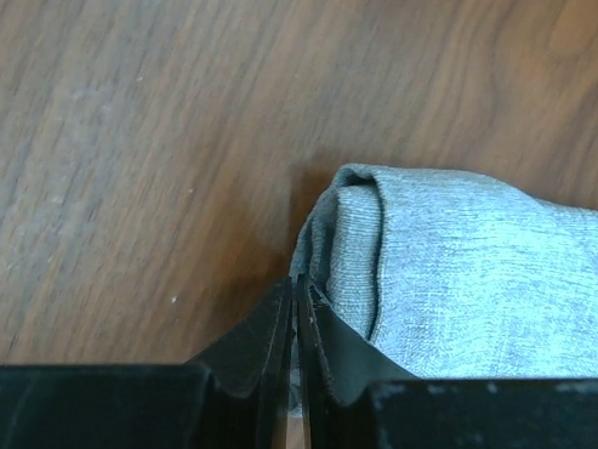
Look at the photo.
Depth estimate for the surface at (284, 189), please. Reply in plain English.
About 15.2 centimetres.

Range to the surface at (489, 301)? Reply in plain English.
Its depth is about 15.4 centimetres.

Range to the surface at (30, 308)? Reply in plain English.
14.1 centimetres from the camera.

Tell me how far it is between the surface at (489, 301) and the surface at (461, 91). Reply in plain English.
~7.0 centimetres

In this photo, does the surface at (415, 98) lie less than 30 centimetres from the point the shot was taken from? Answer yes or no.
Yes.

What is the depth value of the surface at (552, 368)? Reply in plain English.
About 16.6 centimetres from the camera.

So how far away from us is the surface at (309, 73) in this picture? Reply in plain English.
The depth is 14.7 centimetres.

